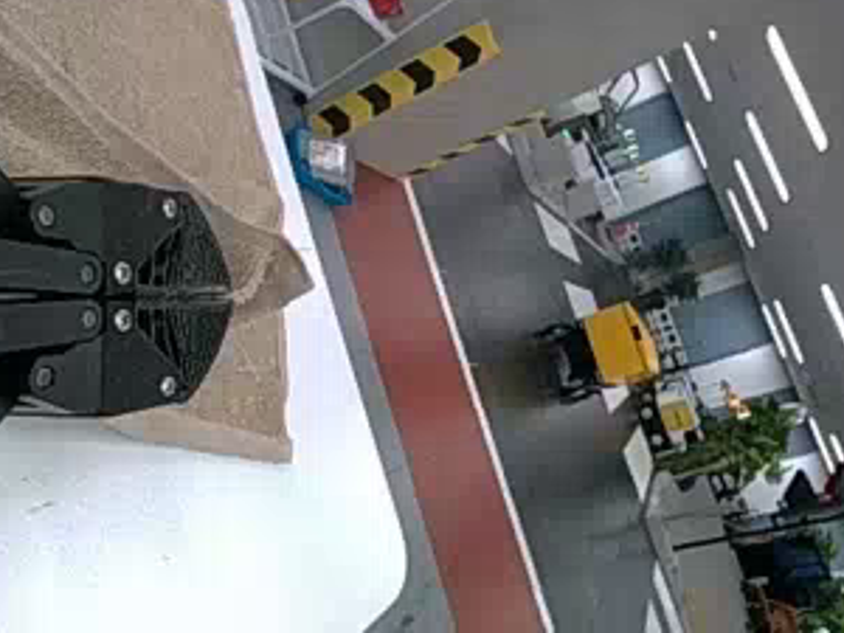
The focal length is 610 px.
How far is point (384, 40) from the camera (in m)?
2.268
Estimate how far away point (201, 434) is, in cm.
33.4
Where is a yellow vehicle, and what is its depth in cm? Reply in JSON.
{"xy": [606, 347], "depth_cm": 451.2}
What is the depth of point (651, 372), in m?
4.554
